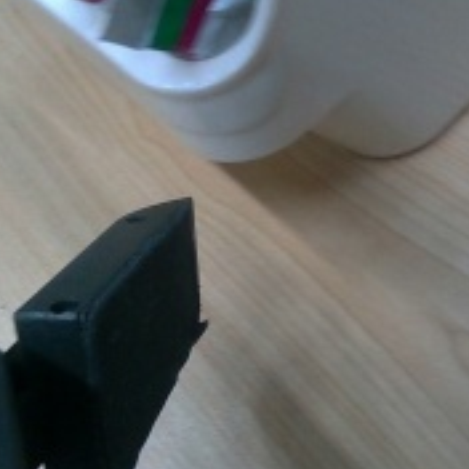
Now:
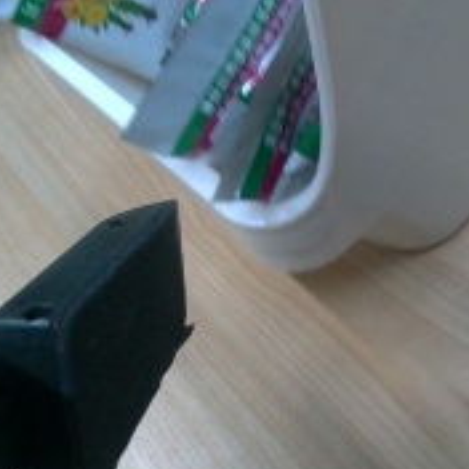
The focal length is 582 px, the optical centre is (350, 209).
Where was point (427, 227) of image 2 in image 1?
[404, 124]
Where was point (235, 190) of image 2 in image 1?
[144, 32]
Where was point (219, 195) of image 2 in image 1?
[121, 40]
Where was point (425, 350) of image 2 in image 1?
[399, 270]
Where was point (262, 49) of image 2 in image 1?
out of view
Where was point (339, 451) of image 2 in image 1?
[295, 387]
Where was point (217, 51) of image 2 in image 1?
out of view
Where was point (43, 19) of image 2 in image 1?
out of view
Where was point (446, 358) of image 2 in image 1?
[424, 279]
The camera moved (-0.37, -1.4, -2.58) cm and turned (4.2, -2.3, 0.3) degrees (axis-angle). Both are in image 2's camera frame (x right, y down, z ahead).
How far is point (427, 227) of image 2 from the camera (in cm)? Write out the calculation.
Match in image 1: (404, 124)
Lens distortion: small
Corrected for the turn = (404, 124) rotated by (-4.2, 2.3, -0.3) degrees = (427, 167)
Parallax in y = 167 - 227 = -60 px
Pixels from centre = 167 - 209 = -42 px
Depth = (focal length * move down - pixels from centre * move ahead) / parallax = (582 * (-1.4) - (-42) * (-2.58)) / (-60) = (-814.8 - 108.36) / (-60) = -923.16 / (-60) = 15.4 cm
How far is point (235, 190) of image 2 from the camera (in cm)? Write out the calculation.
Match in image 1: (144, 32)
Lens distortion: small
Corrected for the turn = (144, 32) rotated by (-4.2, 2.3, -0.3) degrees = (173, 81)
Parallax in y = 81 - 190 = -109 px
Pixels from centre = 81 - 209 = -128 px
Depth = (focal length * move down - pixels from centre * move ahead) / parallax = (582 * (-1.4) - (-128) * (-2.58)) / (-109) = (-814.8 - 330.24) / (-109) = -1145.04 / (-109) = 10.5 cm
